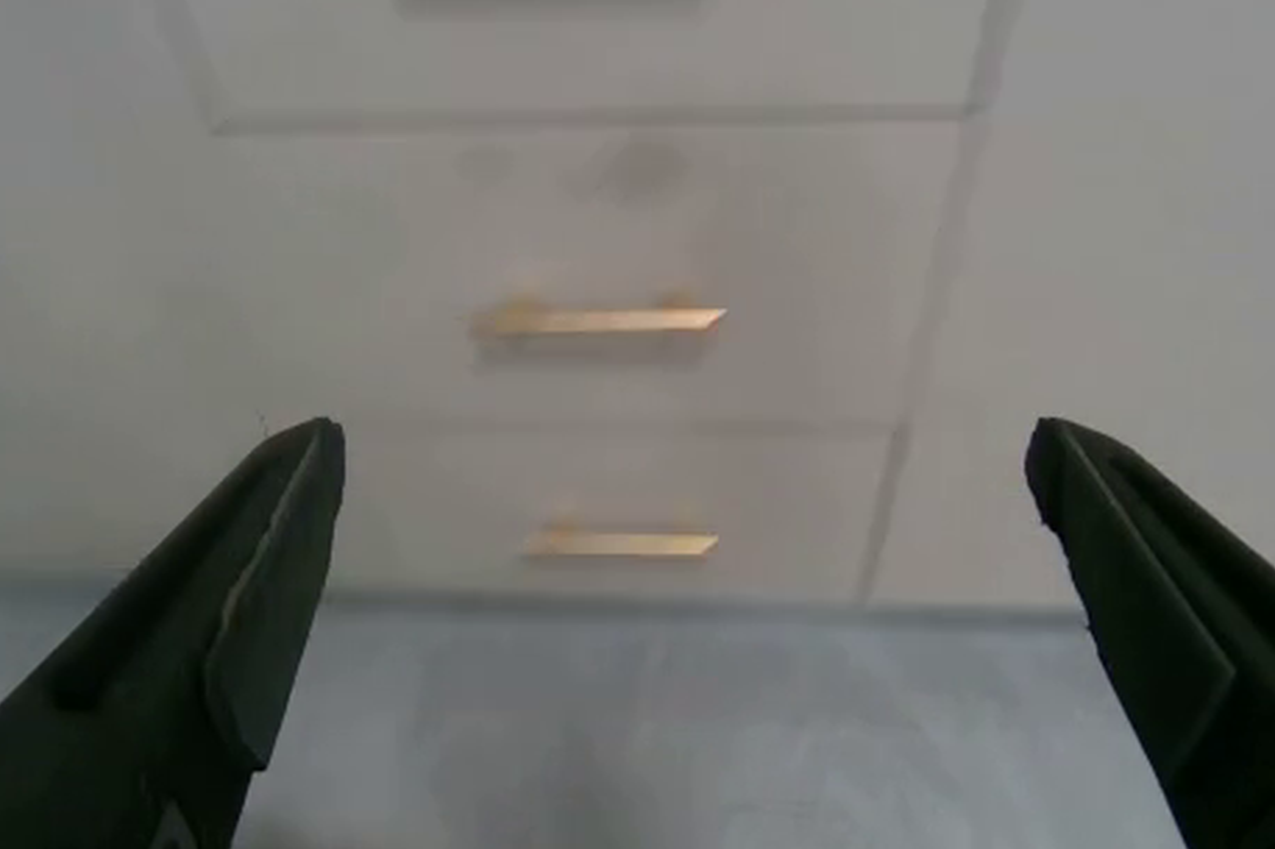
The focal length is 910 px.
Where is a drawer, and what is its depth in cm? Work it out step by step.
Location: (441, 43)
Opposite edges: (173, 45), (975, 45)
Span in pixels = 975 - 173 = 802 px
Physical span ≈ 39.5 cm
Depth = focal length × physical span / span in pixels = 910 × 39.5 / 802 = 44.8 cm
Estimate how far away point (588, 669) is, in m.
0.80
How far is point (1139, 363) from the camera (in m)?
0.58
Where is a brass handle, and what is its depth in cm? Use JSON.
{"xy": [521, 315], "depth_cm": 57.8}
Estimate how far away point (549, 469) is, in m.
0.69
